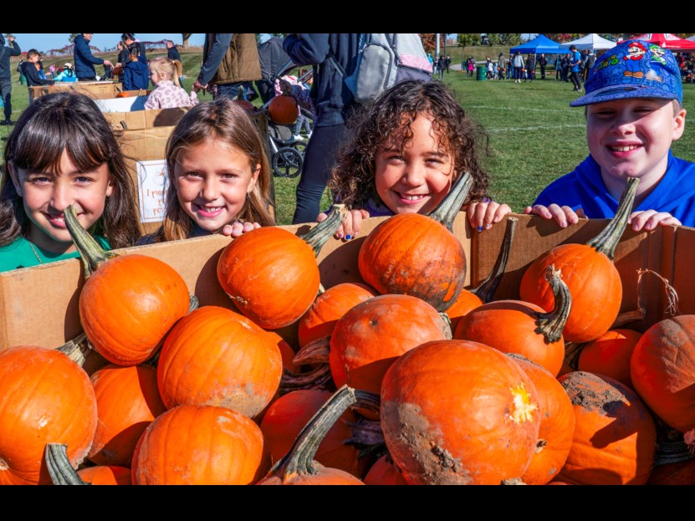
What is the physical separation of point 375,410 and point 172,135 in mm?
2458

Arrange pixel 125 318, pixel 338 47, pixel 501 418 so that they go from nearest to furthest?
pixel 501 418 → pixel 125 318 → pixel 338 47

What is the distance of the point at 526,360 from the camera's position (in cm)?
176

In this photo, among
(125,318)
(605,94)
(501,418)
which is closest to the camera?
(501,418)

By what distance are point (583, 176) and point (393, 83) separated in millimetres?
2059

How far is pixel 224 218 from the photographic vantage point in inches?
127

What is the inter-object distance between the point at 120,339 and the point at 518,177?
8853mm

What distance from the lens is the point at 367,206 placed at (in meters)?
3.47

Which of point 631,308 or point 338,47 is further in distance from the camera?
point 338,47

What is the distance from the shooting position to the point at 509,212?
105 inches

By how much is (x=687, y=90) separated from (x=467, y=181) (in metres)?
33.7

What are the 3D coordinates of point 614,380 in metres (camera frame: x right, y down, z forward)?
(0.78, 0.35, 1.92)

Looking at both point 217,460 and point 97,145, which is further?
point 97,145

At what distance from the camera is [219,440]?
1588 mm

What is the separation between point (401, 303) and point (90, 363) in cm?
100

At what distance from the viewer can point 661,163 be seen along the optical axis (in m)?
3.04

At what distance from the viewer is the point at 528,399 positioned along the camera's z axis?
1.47m

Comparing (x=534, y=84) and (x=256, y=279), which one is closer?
(x=256, y=279)

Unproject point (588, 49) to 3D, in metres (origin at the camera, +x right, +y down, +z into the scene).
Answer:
(17.87, -15.63, 48.35)

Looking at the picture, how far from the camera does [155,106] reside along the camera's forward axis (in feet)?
24.6

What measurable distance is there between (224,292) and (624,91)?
1.93 m

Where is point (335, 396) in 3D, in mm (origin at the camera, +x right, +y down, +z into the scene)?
(-26, 305, 1472)

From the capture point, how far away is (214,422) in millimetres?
1639
